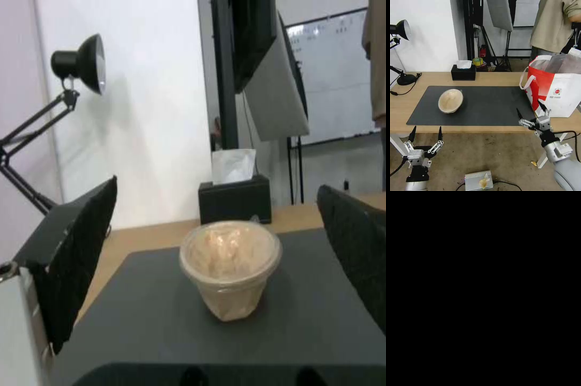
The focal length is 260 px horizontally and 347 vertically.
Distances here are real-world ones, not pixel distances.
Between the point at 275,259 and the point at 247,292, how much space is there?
0.05 metres

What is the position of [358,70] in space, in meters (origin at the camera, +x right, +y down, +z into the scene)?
(1.690, -0.939, 2.601)

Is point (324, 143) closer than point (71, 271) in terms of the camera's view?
No

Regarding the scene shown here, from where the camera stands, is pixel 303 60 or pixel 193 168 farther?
pixel 303 60

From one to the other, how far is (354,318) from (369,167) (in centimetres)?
301.6

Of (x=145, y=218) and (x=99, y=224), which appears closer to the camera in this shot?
(x=99, y=224)

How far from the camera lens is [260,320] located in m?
0.37

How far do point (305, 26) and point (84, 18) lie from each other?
246.4cm

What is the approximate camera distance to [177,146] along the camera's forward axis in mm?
889

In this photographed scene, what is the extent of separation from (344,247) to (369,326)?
294 millimetres

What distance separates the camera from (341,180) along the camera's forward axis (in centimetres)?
284.7

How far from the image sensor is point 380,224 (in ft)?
0.29

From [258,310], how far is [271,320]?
2.8 centimetres

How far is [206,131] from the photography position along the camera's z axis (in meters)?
0.88

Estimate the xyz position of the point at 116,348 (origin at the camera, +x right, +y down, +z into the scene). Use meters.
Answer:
(-0.107, 0.163, 0.359)

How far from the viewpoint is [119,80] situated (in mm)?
885

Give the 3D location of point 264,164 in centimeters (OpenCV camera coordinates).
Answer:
(80.0, -23.9, 288.3)

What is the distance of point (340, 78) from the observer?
2.64 meters

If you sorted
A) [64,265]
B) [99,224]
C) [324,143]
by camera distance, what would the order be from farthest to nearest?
1. [324,143]
2. [99,224]
3. [64,265]

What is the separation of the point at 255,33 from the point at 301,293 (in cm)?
65.7

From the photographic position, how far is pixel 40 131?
28.98 inches

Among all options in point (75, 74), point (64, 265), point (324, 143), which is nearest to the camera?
point (64, 265)

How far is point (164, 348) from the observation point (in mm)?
348
